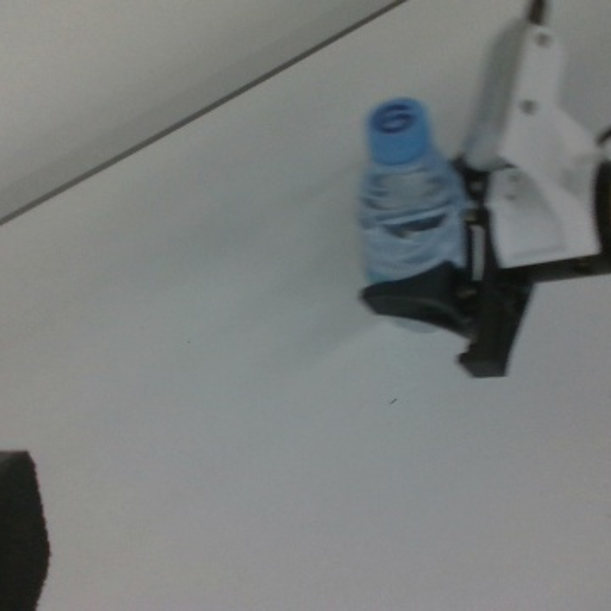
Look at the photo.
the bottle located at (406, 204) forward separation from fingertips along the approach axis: 27 cm
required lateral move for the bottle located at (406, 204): right
